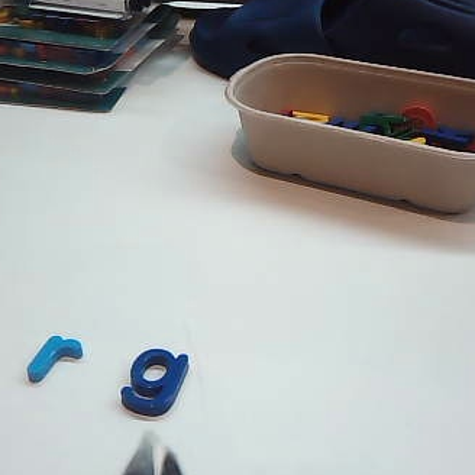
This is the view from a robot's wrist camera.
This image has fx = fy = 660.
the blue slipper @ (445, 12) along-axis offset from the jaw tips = 40.6 centimeters
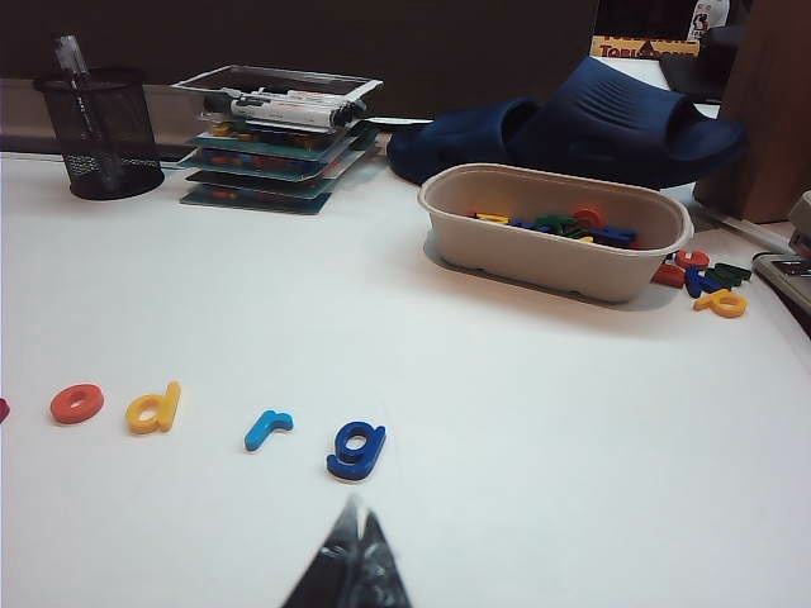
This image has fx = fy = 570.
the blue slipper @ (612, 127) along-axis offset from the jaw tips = 40.6 centimeters
